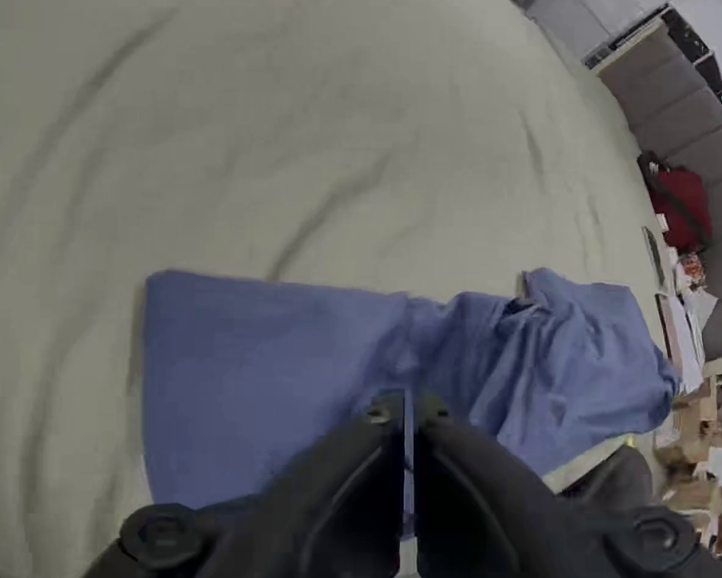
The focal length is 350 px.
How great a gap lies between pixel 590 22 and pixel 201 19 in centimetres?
312.2

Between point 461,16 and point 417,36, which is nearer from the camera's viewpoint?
point 417,36

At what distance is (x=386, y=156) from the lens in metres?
0.241

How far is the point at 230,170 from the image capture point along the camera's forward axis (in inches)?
7.10

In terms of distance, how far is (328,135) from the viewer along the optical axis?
22.1 cm

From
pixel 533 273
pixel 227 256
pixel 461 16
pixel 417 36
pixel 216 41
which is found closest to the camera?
pixel 227 256

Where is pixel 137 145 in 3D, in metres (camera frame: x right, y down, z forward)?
(-0.127, -0.073, 0.157)

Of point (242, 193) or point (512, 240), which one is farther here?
point (512, 240)

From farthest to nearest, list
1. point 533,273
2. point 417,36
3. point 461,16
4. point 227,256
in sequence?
point 461,16
point 417,36
point 533,273
point 227,256

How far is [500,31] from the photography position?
50.5 centimetres

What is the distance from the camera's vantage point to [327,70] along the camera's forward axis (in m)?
0.243

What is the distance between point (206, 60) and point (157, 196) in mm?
113

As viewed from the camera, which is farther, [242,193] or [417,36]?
[417,36]

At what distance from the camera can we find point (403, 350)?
18.8cm

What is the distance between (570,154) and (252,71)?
1.543 ft

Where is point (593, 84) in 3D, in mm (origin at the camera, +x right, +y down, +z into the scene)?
(749, -655, 811)

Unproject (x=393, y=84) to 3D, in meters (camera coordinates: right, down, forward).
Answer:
(0.025, -0.185, 0.276)

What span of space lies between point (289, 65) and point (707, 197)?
109.7 cm

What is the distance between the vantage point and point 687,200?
605 millimetres

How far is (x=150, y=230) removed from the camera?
0.497 feet

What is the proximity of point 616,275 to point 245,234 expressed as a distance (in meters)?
0.474

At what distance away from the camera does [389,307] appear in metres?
0.193

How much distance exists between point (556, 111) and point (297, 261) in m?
0.559
